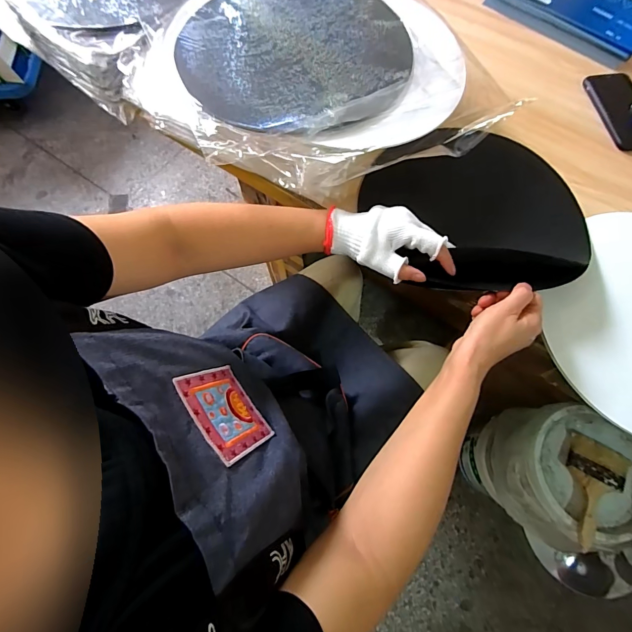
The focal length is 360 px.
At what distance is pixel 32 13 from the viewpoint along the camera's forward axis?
494mm

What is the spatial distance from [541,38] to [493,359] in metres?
0.611

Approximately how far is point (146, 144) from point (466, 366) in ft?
5.547

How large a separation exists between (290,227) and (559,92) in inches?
20.33

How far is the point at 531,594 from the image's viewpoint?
1.004 metres

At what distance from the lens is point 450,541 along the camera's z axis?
106.1cm

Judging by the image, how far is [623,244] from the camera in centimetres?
46.1

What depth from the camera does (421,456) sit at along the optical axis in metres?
0.331

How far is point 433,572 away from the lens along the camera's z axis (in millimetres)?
1034

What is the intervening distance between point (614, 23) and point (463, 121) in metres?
0.405

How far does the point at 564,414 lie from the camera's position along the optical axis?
2.389 feet

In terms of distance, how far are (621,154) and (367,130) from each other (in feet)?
1.355

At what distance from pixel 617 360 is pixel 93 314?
0.551 meters

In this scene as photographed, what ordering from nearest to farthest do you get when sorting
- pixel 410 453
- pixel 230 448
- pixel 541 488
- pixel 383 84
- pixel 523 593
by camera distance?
pixel 230 448 → pixel 410 453 → pixel 383 84 → pixel 541 488 → pixel 523 593

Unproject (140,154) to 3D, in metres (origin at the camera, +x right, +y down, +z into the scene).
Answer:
(-0.750, -0.697, 1.552)

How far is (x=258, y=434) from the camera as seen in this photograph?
0.331 meters

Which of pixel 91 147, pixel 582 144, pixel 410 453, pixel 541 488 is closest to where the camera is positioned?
pixel 410 453

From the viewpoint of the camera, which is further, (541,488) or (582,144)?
(541,488)

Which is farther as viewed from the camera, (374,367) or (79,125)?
(79,125)

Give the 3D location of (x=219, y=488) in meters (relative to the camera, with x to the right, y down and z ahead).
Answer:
(-0.066, 0.119, 0.256)

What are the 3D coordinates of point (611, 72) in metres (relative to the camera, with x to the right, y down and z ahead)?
(0.480, -0.395, 0.549)

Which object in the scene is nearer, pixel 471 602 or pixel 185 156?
pixel 471 602

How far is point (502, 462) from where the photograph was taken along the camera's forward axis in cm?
82.3
